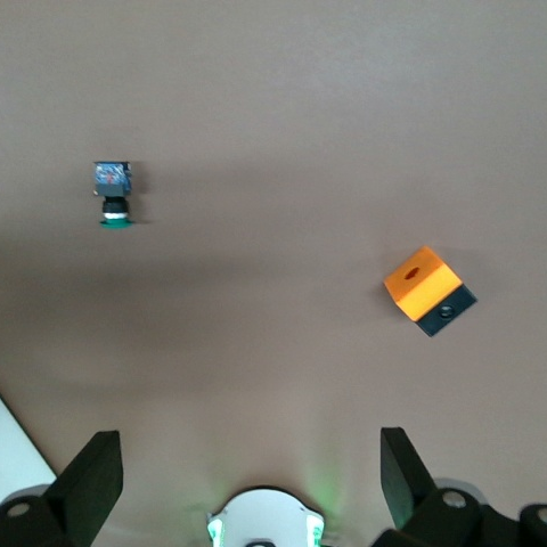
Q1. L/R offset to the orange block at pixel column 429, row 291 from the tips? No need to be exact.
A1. right: 186 mm

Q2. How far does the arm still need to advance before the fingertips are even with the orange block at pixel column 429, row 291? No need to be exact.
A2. 346 mm

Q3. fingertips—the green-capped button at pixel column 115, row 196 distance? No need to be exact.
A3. 436 mm

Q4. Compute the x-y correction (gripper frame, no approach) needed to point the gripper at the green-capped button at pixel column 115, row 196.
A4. left: 183 mm, up: 111 mm

